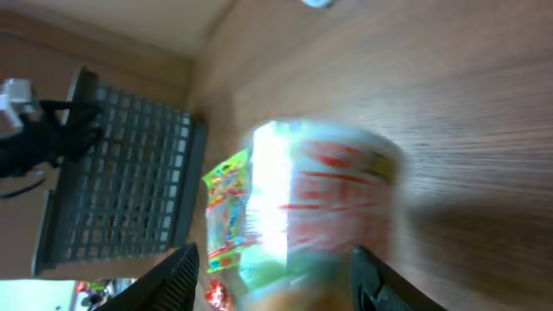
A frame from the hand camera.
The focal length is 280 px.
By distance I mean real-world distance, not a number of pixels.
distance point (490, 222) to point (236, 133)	16.6 in.
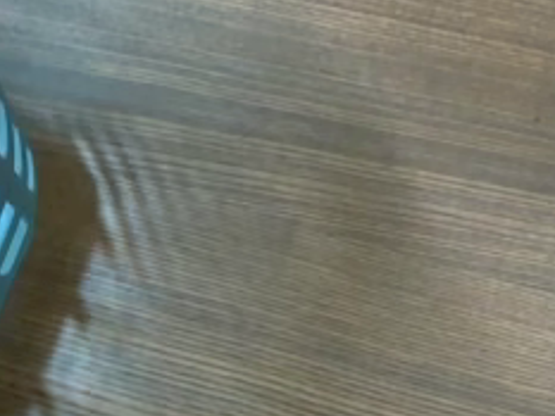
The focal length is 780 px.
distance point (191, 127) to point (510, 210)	5.7 in.
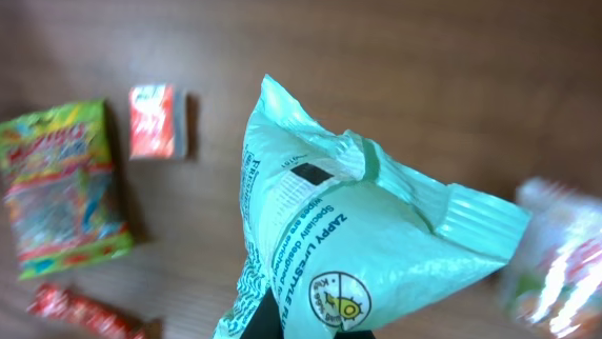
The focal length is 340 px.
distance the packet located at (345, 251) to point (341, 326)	0.6 in.
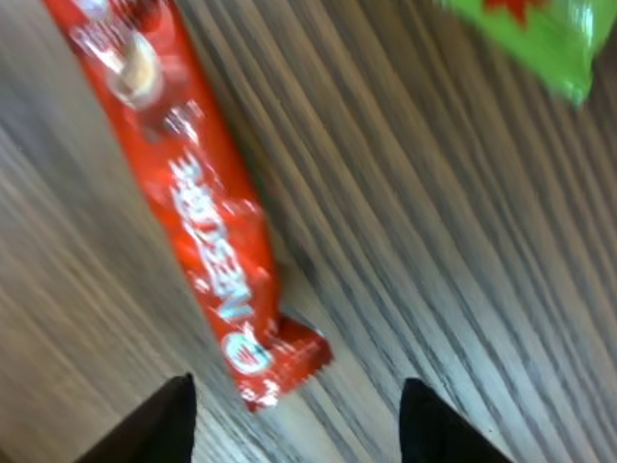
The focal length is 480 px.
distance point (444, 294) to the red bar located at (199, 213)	3.1 in.
